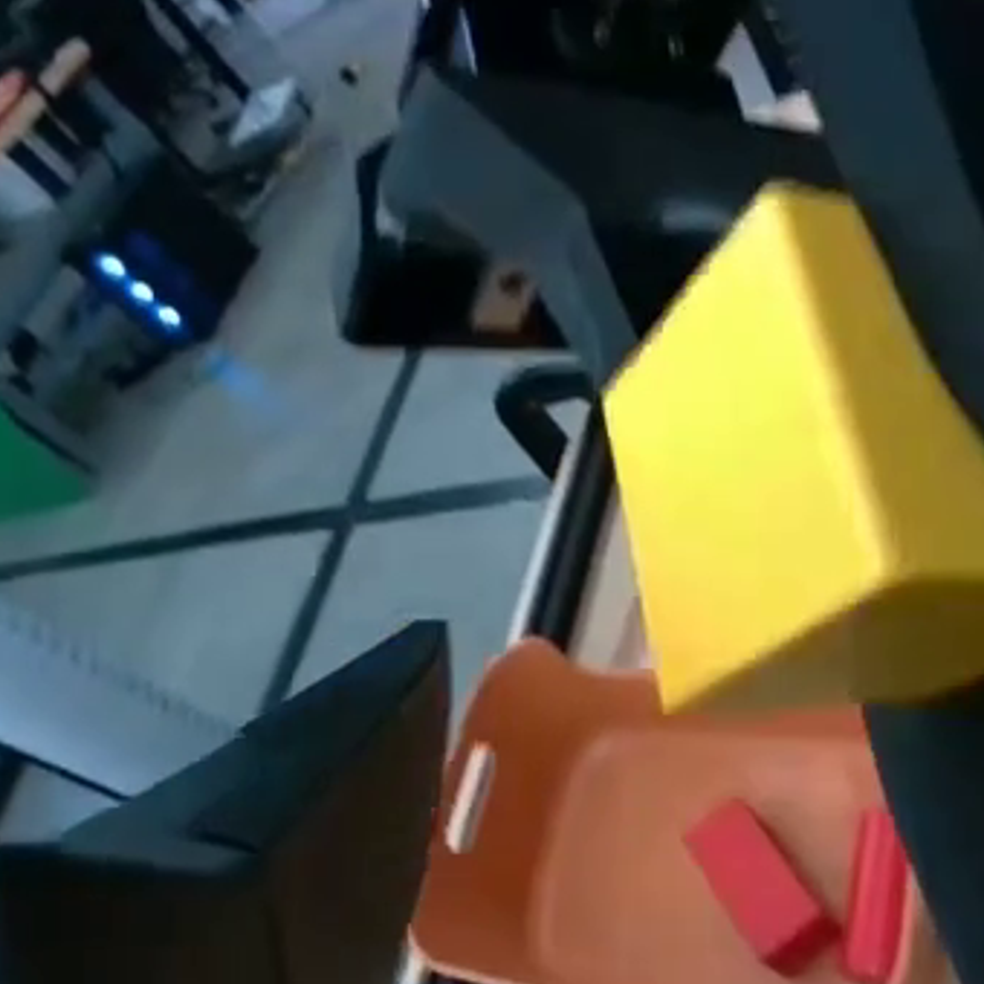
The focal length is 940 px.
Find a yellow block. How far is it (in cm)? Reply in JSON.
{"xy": [855, 565], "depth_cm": 5.8}
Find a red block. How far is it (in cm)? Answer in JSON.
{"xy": [785, 927], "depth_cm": 34.8}
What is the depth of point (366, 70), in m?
4.018
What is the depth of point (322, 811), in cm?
6.5
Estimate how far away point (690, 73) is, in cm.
13.5
